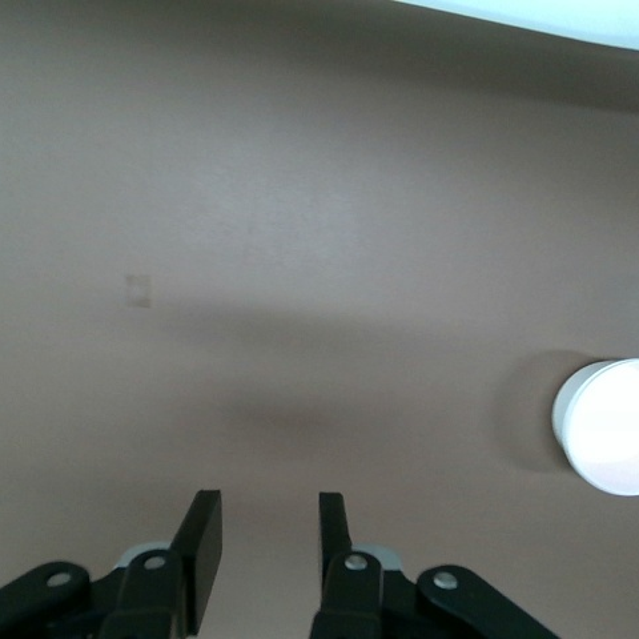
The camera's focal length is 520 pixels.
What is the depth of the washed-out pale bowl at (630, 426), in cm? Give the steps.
Actual size ≈ 12.3 cm
Edges: (629, 358), (629, 495)
Size in the image = 495 − 358 = 137 px
Depth = focal length × actual size ÷ size in the image = 520 × 12.3 ÷ 137 = 46.7 cm
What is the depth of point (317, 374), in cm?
47.5
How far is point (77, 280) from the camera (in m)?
0.459
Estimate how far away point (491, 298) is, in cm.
47.0
